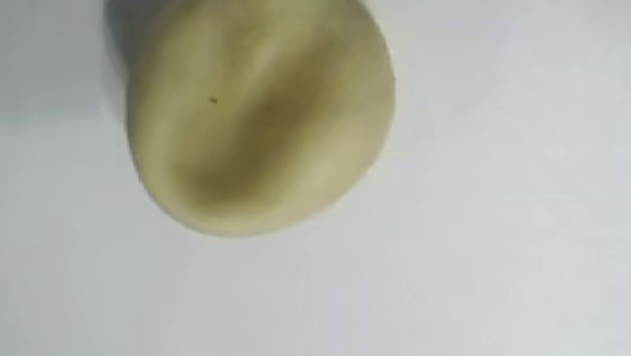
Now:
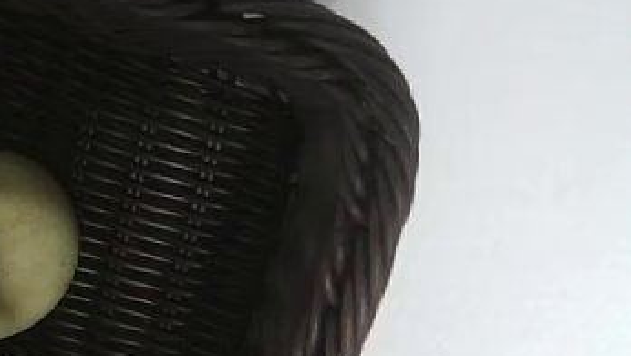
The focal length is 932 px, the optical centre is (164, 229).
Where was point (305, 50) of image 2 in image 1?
out of view
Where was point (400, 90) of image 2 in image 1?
out of view
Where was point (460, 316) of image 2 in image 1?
out of view
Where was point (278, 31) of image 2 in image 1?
out of view
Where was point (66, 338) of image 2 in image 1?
out of view
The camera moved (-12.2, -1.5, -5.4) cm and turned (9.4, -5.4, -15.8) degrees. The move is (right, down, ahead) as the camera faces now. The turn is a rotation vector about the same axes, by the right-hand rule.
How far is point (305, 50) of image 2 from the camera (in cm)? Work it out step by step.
In image 1: out of view, so can't triangulate
Depth by eye: about 20.0 cm
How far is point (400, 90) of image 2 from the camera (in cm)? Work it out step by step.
In image 1: out of view, so can't triangulate
Depth by eye: about 19.9 cm
